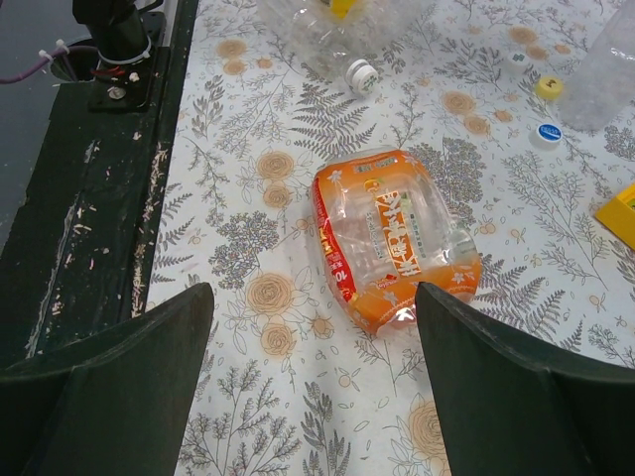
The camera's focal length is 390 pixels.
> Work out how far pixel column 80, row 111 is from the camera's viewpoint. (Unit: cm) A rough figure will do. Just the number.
46
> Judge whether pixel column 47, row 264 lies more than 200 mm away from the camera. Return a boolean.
true
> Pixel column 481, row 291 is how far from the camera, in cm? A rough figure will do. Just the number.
35
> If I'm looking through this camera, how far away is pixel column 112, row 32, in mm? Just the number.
448
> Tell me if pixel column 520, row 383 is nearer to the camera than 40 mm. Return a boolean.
false
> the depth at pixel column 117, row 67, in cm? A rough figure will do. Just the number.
48
